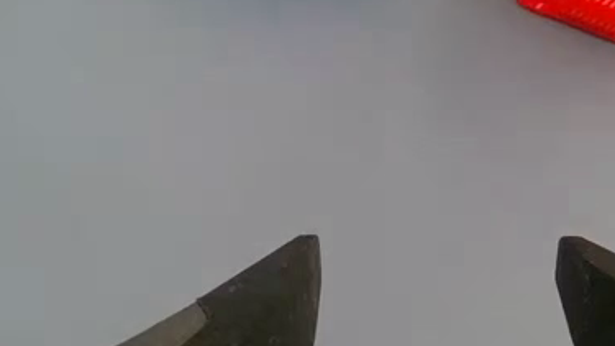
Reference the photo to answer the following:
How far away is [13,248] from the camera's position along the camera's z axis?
22.7cm

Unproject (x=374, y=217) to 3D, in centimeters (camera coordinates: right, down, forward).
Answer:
(3.6, 2.3, 27.5)

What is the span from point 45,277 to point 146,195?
0.051 meters

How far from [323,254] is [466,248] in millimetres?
81

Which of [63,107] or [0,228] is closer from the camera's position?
[0,228]

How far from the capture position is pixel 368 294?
9.94 inches

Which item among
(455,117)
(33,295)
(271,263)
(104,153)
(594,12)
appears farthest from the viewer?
(594,12)

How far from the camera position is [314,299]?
10.3cm

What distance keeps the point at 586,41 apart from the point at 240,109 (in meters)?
0.303

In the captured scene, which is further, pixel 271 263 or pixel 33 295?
pixel 33 295

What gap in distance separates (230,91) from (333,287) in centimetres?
11.8

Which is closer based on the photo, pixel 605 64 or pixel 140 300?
pixel 140 300

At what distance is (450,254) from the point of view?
0.901 feet

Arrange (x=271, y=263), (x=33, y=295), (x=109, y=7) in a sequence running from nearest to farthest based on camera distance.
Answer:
(x=271, y=263), (x=33, y=295), (x=109, y=7)

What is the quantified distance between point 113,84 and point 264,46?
8.4cm

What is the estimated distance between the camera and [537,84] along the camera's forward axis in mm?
367

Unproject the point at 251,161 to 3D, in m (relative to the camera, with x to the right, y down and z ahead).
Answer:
(-0.027, -0.006, 0.274)

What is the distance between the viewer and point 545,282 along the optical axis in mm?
280

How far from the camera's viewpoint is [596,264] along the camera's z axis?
0.271 ft

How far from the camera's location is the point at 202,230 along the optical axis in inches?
9.82

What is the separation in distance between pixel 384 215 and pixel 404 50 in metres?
0.126

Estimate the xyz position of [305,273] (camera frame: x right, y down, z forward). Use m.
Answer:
(0.000, 0.018, 0.095)

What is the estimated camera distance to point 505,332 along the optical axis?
25.9cm
